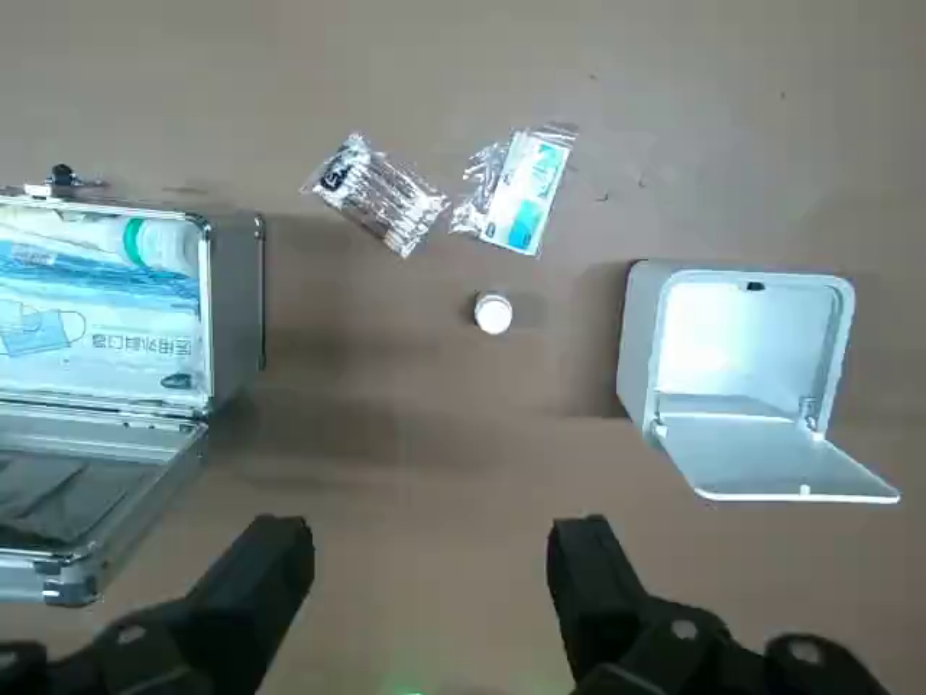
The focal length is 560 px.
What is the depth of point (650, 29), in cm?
47.4
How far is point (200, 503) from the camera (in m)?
0.603
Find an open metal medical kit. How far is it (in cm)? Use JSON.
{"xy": [102, 333], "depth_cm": 49.7}
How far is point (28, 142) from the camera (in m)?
0.507
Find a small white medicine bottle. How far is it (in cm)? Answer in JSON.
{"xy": [495, 313], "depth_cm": 49.1}
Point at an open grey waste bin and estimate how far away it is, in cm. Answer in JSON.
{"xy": [724, 381], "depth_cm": 54.9}
